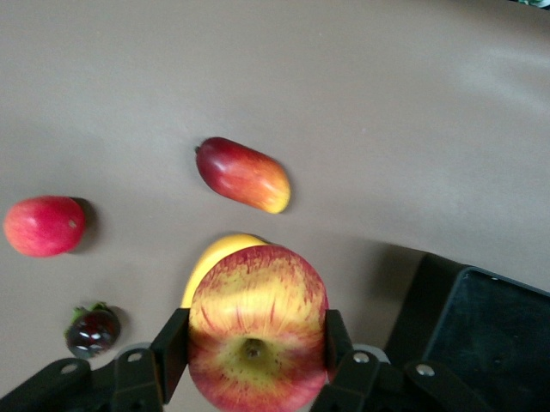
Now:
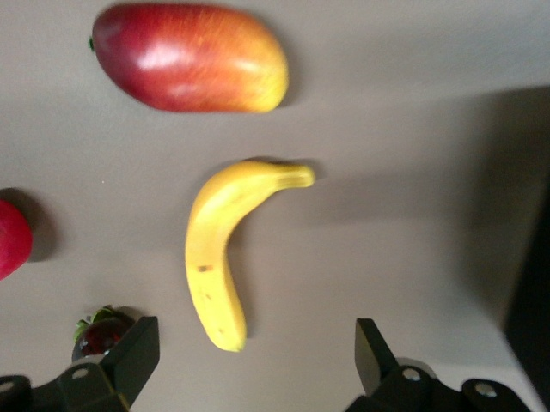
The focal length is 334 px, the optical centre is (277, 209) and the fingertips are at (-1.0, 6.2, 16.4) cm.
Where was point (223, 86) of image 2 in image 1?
[256, 193]
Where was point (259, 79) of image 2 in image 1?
[274, 196]
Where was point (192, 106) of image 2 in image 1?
[237, 197]
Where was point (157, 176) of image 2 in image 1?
[188, 225]
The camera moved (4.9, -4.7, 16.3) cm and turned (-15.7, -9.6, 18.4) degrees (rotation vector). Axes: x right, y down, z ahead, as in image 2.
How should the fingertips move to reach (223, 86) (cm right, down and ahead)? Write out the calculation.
Match in image 1: (256, 193)
Lens distortion: small
With the camera's turn undone = (256, 193) rotated by (15.7, 9.6, -18.4) degrees = (292, 98)
Shift in x = 292 − 223 = 69 px
Pixels from centre = 292 − 277 = 15 px
Depth = (focal length × move right − pixels from centre × move ahead) ÷ shift = (334 × 4.9 − 15 × 16.3) ÷ 69 = (1636.6 − 244.5) ÷ 69 = 1392.1 ÷ 69 = 20.2 cm
Right of the camera = (x − centre x) × depth ÷ focal length = (223 − 277) × 20.2 ÷ 334 = -3.3 cm
Down from the camera = (y − centre y) × depth ÷ focal length = (86 − 209) × 20.2 ÷ 334 = -7.4 cm
Offset = (right, down, depth) − fingertips = (-3.3, -7.4, 20.2) − (-1.0, 6.2, 16.4) = (-2.3, -13.6, 3.8) cm
Would closing now pinch that exact spot? no
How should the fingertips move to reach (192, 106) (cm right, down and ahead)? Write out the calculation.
Match in image 1: (237, 197)
Lens distortion: small
With the camera's turn undone = (237, 197) rotated by (15.7, 9.6, -18.4) degrees = (275, 109)
Shift in x = 275 − 192 = 83 px
Pixels from centre = 275 − 277 = -2 px
Depth = (focal length × move right − pixels from centre × move ahead) ÷ shift = (334 × 4.9 − (-2) × 16.3) ÷ 83 = (1636.6 − (-32.6)) ÷ 83 = 1669.2 ÷ 83 = 20.1 cm
Right of the camera = (x − centre x) × depth ÷ focal length = (192 − 277) × 20.1 ÷ 334 = -5.1 cm
Down from the camera = (y − centre y) × depth ÷ focal length = (106 − 209) × 20.1 ÷ 334 = -6.2 cm
Offset = (right, down, depth) − fingertips = (-5.1, -6.2, 20.1) − (-1.0, 6.2, 16.4) = (-4.1, -12.4, 3.7) cm
Would closing now pinch that exact spot? no
